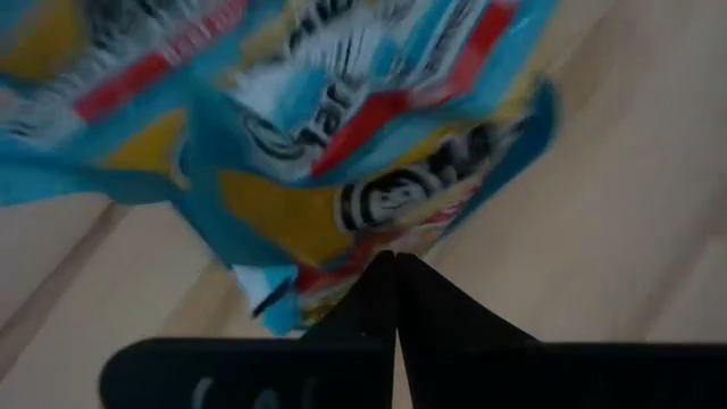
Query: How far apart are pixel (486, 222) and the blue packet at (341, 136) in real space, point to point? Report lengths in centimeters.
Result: 9.5 cm.
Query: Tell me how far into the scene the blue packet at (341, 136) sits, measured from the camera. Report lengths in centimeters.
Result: 15.0 cm.
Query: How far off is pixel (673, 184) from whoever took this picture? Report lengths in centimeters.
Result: 21.5 cm.
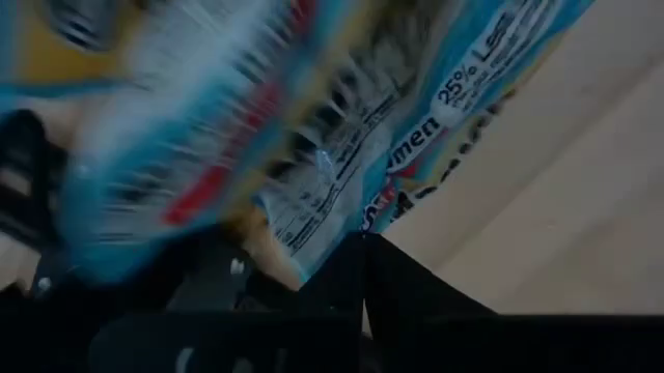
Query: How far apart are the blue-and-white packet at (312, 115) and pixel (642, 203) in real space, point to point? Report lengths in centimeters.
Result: 19.1 cm.
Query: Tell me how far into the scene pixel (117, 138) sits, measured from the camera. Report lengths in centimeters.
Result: 18.6 cm.
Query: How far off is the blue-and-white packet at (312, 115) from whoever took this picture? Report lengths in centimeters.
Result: 17.8 cm.
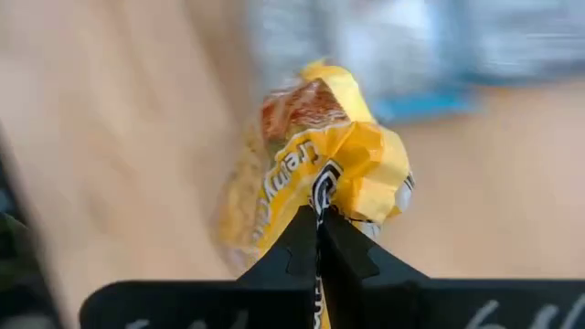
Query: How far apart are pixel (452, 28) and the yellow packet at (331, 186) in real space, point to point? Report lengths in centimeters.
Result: 10.8 cm.
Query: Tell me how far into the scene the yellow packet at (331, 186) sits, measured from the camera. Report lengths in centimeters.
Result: 10.3 cm.
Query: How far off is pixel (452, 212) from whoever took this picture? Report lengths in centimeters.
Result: 17.8 cm.
